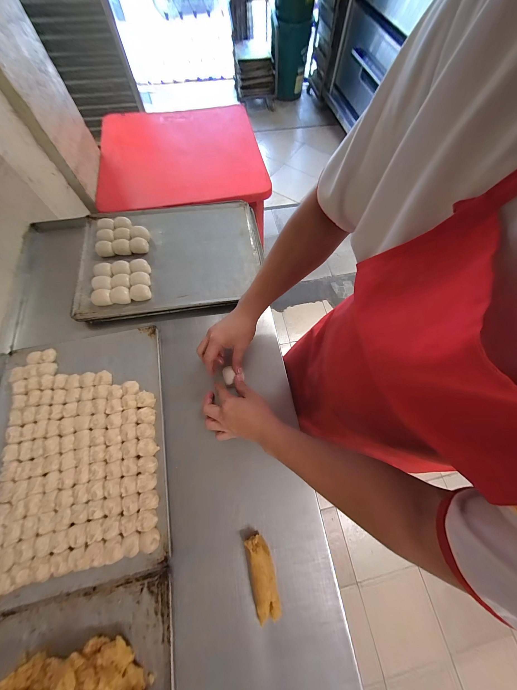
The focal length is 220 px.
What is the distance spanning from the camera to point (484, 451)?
16.1 cm

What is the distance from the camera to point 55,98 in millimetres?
841

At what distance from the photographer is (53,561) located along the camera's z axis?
36.5cm

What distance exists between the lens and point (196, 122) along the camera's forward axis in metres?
1.219

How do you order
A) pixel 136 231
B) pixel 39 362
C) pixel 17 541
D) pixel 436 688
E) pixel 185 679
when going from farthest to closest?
pixel 436 688 > pixel 136 231 > pixel 39 362 > pixel 17 541 > pixel 185 679

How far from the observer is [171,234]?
62.9 cm

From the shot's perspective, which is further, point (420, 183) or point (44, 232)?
point (44, 232)

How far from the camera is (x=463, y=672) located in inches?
39.65

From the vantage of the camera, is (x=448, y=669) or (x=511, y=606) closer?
(x=511, y=606)

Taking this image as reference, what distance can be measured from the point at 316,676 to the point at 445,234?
61.7 cm

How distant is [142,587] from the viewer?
37.1 centimetres

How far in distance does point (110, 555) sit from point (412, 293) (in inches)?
22.51

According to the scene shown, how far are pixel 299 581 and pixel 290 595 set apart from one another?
0.024m

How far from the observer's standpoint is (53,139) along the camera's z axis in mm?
805

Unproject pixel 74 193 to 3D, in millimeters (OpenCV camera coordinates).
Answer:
(-711, -585, 866)

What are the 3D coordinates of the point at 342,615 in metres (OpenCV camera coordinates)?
(0.140, 0.449, 0.373)

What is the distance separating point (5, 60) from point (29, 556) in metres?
1.259

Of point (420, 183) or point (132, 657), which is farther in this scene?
point (132, 657)

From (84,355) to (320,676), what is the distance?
0.711 m

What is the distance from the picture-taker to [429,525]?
0.242m

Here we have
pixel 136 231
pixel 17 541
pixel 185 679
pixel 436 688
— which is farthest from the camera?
pixel 436 688

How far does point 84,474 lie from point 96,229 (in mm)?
597

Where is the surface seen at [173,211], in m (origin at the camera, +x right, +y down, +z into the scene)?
(-0.247, -0.390, 0.654)
